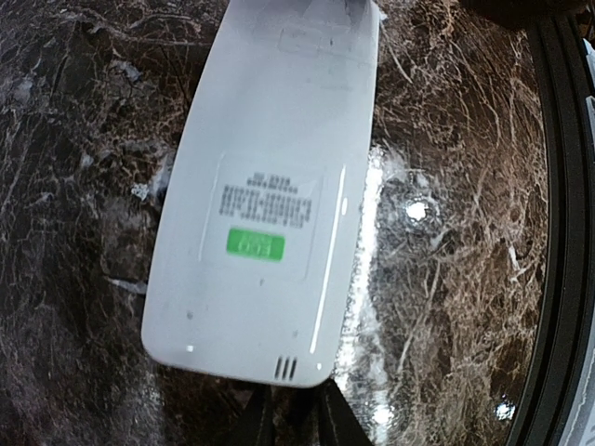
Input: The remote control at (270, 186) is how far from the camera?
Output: approx. 8.4 cm
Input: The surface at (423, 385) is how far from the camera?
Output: approx. 10.3 cm
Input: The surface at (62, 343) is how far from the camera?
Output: approx. 8.7 cm
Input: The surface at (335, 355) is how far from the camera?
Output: approx. 8.2 cm
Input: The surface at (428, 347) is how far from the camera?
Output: approx. 10.5 cm
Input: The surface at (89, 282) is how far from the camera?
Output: approx. 9.1 cm
